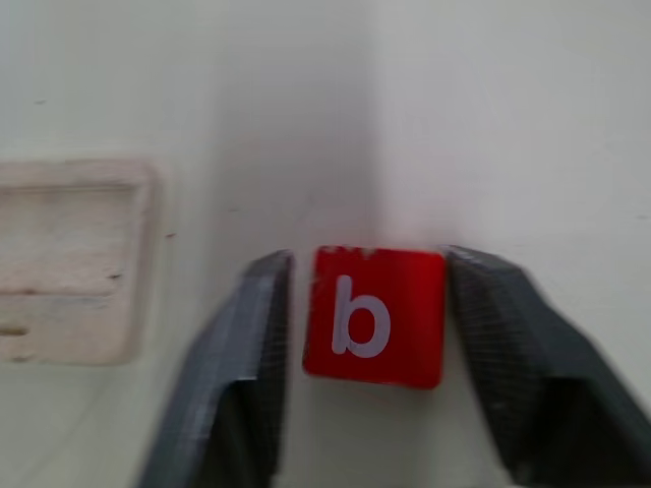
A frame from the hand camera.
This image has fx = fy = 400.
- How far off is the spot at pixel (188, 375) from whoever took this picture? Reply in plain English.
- Estimated at 63 mm.
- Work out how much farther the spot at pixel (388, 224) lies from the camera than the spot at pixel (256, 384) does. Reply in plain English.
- Approximately 46 mm.
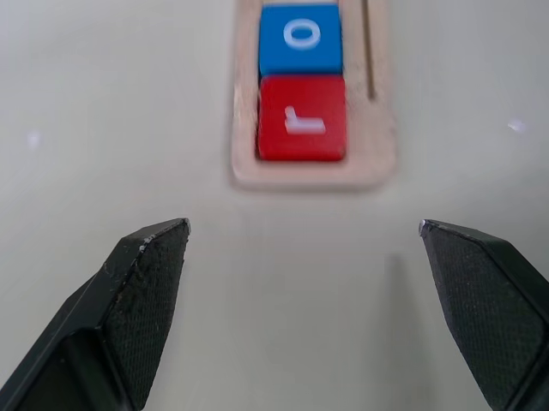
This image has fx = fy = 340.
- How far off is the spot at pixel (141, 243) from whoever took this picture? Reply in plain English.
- Estimated at 73 mm.
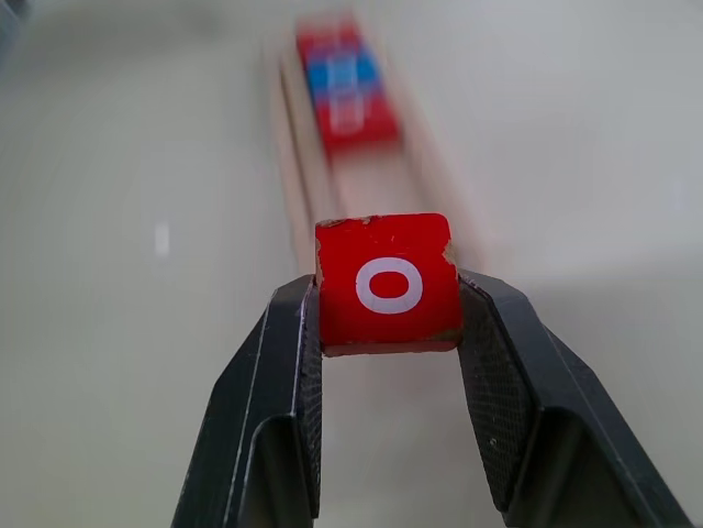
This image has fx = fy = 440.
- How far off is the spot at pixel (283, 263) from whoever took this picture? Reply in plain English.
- Estimated at 147 mm.
